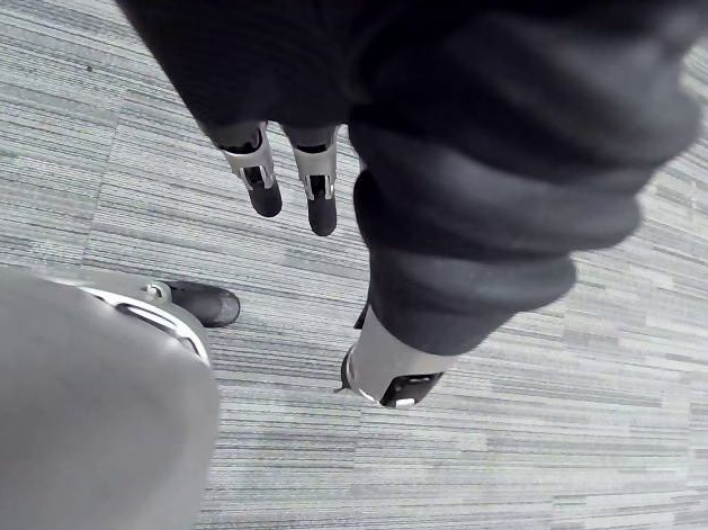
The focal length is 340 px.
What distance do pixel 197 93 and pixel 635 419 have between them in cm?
117.3

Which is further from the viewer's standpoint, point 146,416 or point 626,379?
point 626,379

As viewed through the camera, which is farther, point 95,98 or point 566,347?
point 566,347

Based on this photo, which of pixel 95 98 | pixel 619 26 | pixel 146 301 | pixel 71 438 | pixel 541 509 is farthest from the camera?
pixel 541 509

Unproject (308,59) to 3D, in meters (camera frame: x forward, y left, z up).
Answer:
(0.065, 0.008, 0.038)

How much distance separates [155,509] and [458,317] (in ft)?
0.565

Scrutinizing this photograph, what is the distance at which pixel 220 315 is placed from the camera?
544 mm

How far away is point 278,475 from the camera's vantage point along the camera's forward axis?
22.49 inches

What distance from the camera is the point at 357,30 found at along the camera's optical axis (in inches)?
2.15

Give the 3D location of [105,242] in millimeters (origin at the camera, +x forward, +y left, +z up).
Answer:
(529, 383, 34)

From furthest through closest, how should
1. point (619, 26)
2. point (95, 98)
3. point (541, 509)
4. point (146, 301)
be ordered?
1. point (541, 509)
2. point (95, 98)
3. point (146, 301)
4. point (619, 26)

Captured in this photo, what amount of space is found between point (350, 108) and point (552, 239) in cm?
4.7

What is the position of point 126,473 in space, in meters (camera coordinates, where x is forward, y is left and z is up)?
(0.145, 0.099, -0.091)

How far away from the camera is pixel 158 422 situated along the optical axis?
0.533 ft

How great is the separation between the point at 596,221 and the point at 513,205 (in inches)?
0.79

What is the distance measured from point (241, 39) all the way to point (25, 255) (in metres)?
0.630

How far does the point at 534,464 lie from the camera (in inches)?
28.94

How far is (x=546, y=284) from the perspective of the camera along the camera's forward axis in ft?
0.253

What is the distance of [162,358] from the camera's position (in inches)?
6.93

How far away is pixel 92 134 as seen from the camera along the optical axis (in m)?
0.541

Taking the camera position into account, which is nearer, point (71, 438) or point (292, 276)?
point (71, 438)

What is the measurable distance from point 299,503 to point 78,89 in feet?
2.532

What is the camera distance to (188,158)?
576mm
